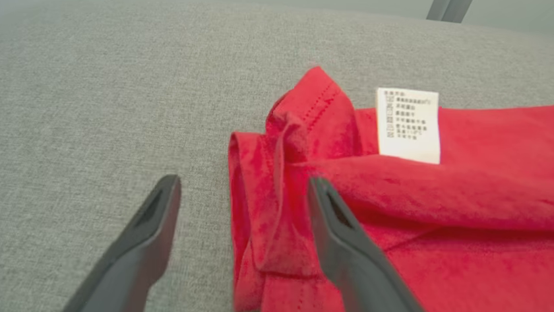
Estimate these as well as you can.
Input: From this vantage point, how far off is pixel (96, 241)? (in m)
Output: 0.133 meters
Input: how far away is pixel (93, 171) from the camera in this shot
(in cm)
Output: 15.8 centimeters
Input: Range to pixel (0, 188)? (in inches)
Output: 5.7 inches
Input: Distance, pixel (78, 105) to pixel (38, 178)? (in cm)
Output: 6.2 centimeters
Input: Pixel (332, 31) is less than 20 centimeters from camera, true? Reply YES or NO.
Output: NO
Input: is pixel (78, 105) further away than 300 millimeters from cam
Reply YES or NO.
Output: NO
